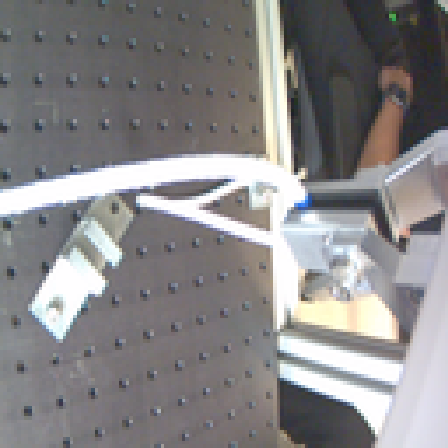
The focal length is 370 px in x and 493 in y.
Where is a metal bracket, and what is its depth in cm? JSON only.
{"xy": [75, 274], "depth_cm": 22.2}
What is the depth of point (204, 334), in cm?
31.0
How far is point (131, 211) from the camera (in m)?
0.270
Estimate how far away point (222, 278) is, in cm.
32.6
